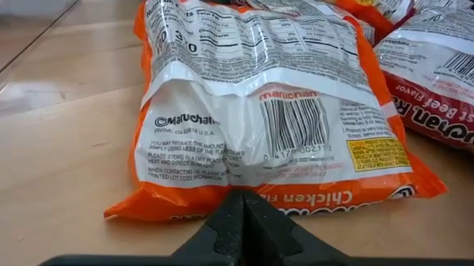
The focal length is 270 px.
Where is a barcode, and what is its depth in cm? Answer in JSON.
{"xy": [296, 120], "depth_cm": 11.1}
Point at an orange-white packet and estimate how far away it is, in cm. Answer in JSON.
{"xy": [270, 120], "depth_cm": 10.7}
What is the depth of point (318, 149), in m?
0.113
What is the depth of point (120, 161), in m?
0.130
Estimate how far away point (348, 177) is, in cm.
11.7
